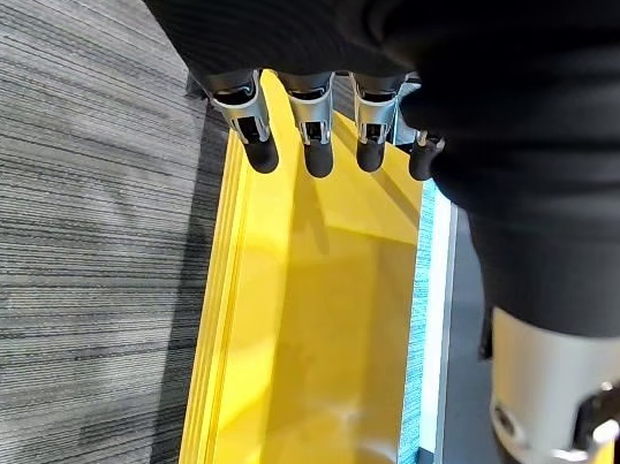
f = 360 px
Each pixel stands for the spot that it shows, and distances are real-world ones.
Based on this photo, what's the distance between pixel (104,373) and pixel (323,15)? 572mm
How far is pixel (595,228) away from pixel (143,104)? 600mm
Where along the depth axis is pixel (104,373), counting from the camera? 509mm
